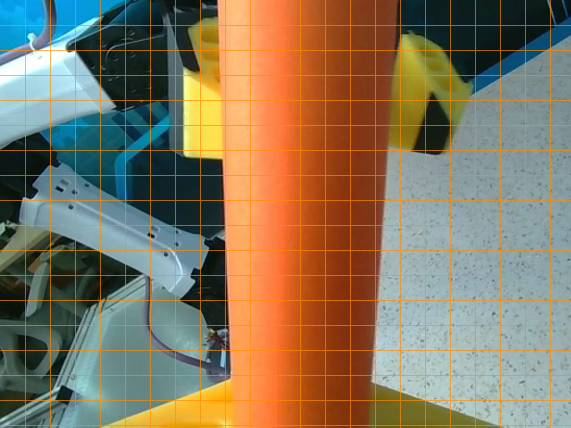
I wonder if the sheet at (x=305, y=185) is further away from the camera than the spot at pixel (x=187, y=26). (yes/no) No.
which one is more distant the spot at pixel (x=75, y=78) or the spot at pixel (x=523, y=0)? The spot at pixel (x=523, y=0).
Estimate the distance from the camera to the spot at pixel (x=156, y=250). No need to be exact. Around 48cm.
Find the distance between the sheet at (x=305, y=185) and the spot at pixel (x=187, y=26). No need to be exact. Around 15cm.
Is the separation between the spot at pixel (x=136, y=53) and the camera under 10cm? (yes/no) No.
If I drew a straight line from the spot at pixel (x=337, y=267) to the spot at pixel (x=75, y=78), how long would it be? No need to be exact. Around 34cm.
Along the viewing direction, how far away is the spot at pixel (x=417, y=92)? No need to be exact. Around 20cm.
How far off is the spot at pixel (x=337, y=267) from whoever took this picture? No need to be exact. Around 5cm.
